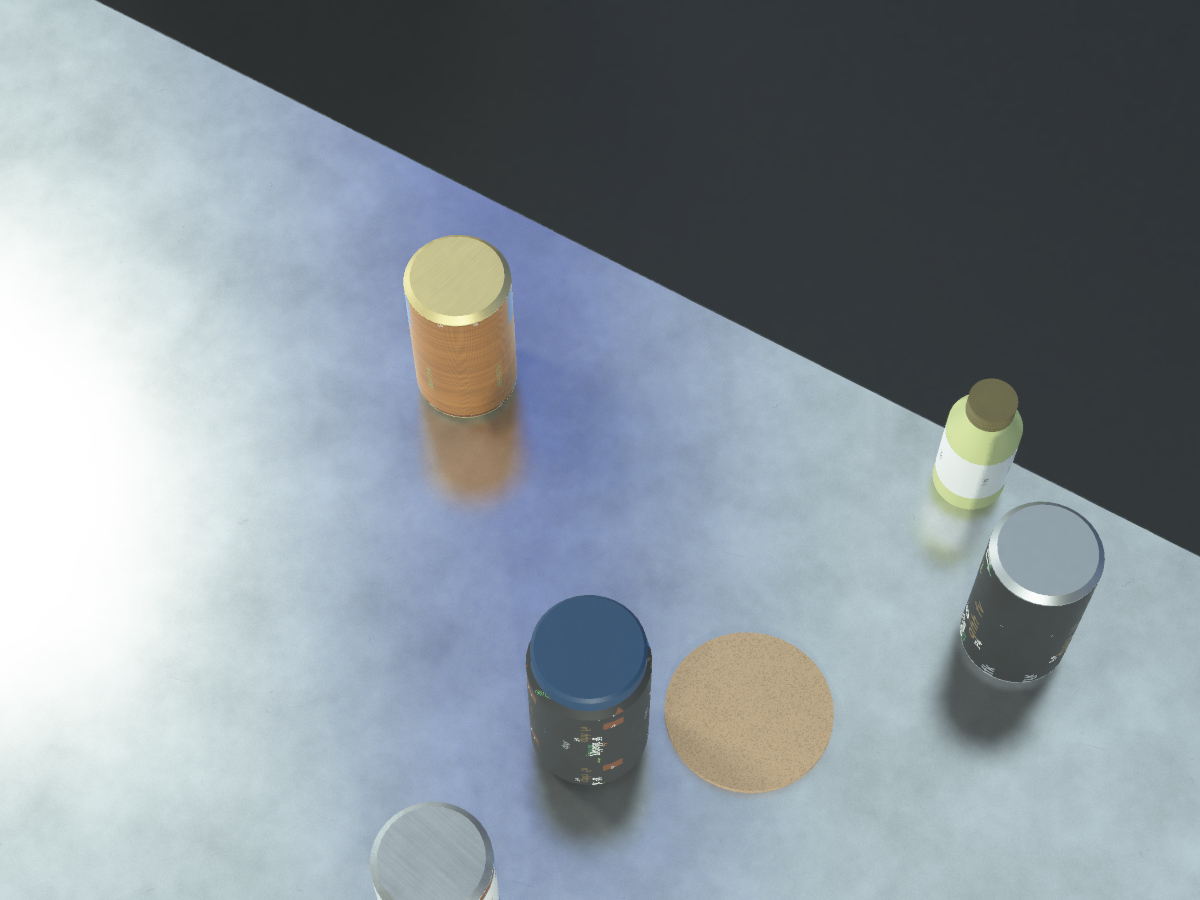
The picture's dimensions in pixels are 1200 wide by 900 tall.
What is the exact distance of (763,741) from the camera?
1317 millimetres

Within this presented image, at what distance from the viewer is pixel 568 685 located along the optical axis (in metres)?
1.20

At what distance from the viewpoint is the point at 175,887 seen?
127.8 centimetres

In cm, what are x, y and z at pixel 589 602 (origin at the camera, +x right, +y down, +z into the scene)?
(-0.6, 8.5, 122.3)

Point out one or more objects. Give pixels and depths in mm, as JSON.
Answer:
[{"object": "jar", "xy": [589, 689], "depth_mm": 1198}]

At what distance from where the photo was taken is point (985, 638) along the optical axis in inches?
51.42

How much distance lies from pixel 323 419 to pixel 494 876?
1.230ft

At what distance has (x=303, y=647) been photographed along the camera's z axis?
53.18 inches

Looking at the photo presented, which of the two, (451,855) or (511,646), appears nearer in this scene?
(451,855)

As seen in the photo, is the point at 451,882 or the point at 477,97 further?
the point at 477,97

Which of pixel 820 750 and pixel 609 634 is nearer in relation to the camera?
pixel 609 634

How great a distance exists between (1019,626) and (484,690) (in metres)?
0.32

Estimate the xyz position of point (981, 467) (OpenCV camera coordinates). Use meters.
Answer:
(0.235, 0.011, 1.347)

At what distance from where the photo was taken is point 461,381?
138.3cm

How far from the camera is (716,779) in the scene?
1.31 m

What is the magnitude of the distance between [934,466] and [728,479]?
0.13m

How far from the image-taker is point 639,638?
1.21 metres

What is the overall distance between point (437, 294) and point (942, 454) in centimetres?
33.1
